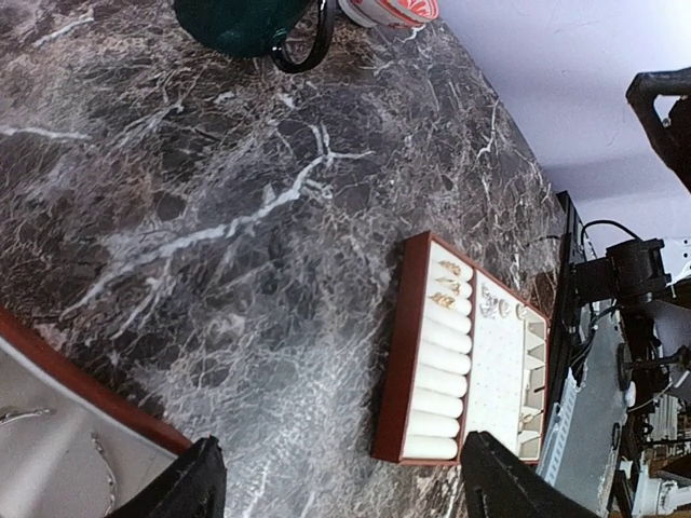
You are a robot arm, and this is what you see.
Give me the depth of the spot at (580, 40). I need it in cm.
41.9
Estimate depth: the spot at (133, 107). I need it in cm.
16.7
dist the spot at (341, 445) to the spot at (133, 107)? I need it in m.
0.222
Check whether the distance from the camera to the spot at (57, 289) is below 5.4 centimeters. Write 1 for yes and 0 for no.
0
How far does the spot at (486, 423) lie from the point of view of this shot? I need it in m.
0.247
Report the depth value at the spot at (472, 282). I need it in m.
0.276
